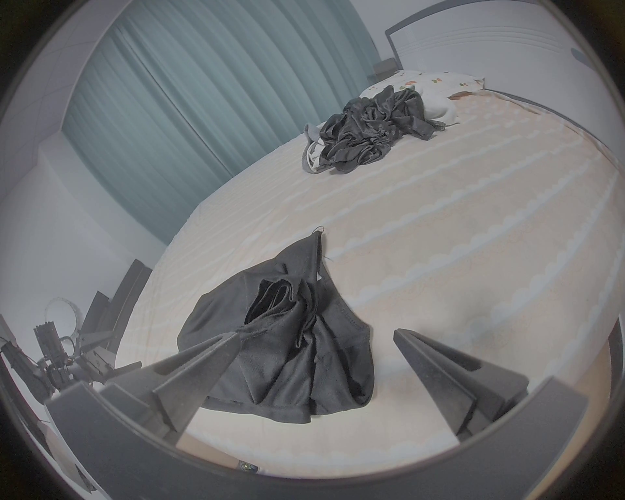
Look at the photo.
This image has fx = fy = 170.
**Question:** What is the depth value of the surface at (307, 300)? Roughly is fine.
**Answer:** 18 centimetres

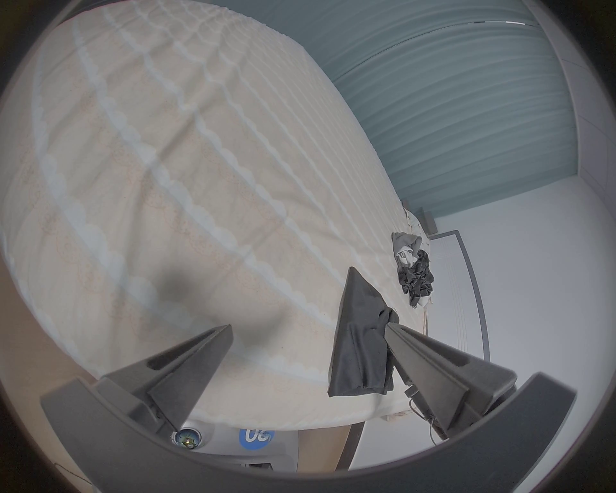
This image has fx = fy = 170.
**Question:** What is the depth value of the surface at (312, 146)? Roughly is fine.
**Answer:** 32 centimetres

